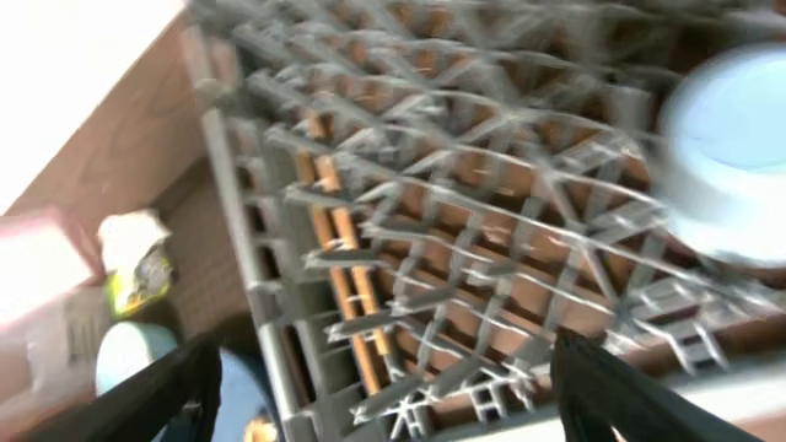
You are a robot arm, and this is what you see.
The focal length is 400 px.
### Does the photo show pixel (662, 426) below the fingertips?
yes

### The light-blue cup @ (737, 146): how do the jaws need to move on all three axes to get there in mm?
right: 122 / up: 37 / forward: 66

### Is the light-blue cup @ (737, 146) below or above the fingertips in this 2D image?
above

